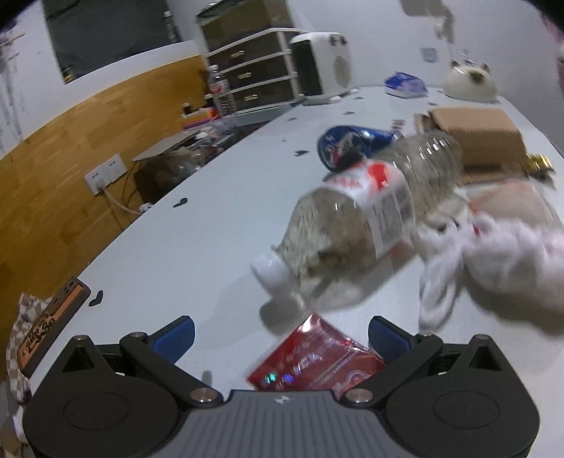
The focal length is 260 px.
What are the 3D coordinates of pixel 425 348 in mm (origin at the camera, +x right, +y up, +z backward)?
(52, -33, -81)

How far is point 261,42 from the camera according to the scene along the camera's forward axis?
66.3 cm

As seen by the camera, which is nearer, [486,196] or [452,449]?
[452,449]

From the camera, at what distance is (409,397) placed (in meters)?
0.055

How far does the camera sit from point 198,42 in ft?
3.061

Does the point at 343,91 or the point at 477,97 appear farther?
the point at 343,91

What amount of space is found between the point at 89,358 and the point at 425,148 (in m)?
0.263

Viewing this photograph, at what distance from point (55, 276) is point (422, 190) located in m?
1.055

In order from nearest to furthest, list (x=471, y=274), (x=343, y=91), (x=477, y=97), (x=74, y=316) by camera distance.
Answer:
1. (x=471, y=274)
2. (x=74, y=316)
3. (x=477, y=97)
4. (x=343, y=91)

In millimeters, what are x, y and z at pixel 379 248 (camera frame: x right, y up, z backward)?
(68, 6, -174)

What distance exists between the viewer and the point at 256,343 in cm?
17.6

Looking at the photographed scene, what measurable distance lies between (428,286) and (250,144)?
48.7 cm

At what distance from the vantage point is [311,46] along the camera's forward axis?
1.773ft

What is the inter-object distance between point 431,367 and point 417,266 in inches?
4.66

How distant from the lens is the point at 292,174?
1.173ft

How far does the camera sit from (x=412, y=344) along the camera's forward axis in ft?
0.300

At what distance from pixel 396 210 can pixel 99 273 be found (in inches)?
14.93

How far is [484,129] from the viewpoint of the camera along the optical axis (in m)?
0.213

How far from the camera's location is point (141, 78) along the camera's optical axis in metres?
0.795

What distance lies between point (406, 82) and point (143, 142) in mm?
971

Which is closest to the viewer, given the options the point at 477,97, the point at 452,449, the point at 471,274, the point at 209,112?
the point at 452,449

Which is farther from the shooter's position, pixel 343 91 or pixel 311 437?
pixel 343 91

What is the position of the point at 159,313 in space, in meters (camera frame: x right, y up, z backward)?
(-0.114, -0.053, -0.223)
